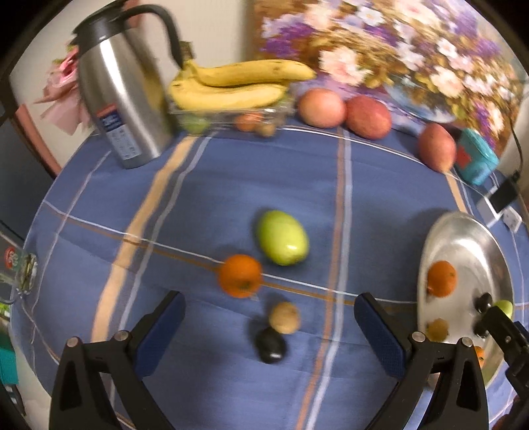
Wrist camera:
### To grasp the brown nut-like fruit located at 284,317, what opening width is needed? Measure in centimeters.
roughly 2.4 cm

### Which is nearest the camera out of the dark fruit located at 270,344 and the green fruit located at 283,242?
the dark fruit

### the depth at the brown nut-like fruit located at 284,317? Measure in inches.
roughly 5.7 in

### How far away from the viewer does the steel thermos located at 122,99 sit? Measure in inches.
roughly 6.6 in

